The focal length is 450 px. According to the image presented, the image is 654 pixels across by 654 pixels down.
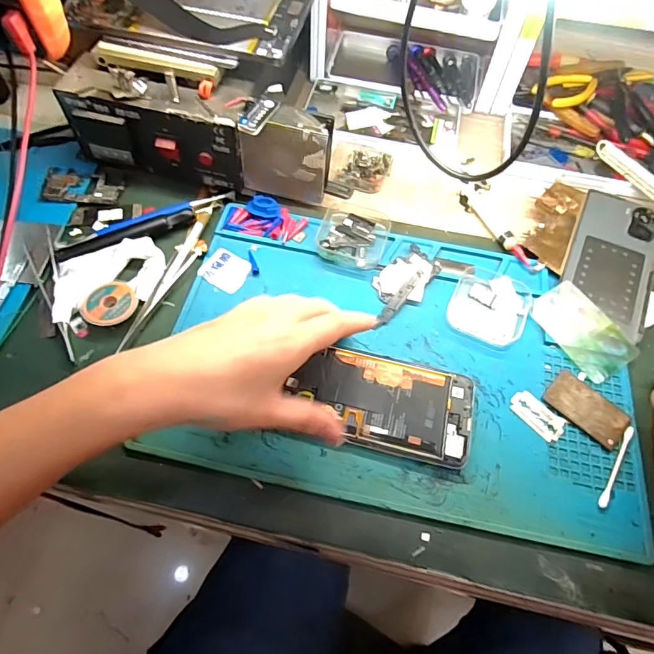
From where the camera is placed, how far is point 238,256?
16.66 inches

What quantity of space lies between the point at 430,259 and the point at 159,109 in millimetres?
272

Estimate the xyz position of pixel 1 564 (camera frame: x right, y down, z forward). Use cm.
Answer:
(-65.6, 47.9, 91.4)

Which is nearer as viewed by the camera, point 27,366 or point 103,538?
point 27,366

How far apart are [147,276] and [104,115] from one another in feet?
0.486

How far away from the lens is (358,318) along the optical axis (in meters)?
0.332

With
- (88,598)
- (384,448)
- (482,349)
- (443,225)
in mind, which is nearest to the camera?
(384,448)

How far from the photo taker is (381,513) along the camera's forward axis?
31.9cm

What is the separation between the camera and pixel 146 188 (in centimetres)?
45.6

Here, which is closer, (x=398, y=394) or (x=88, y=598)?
(x=398, y=394)

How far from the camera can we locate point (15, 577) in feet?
3.031

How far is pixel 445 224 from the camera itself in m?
0.458

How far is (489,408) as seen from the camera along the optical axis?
0.360 metres

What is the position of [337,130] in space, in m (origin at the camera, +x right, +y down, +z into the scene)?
(0.012, -0.220, 0.508)

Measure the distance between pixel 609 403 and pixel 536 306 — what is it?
0.098 meters

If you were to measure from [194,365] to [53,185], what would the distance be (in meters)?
0.312

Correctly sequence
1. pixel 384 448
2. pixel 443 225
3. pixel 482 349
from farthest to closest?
pixel 443 225
pixel 482 349
pixel 384 448

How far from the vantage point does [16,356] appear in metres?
0.369

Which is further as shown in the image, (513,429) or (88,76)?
(88,76)

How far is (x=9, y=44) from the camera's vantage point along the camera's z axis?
326 mm

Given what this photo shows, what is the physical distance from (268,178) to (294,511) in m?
0.301

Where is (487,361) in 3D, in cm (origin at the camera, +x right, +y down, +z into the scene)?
(13.4, 2.9, 38.0)

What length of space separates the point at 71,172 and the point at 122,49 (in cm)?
13.6
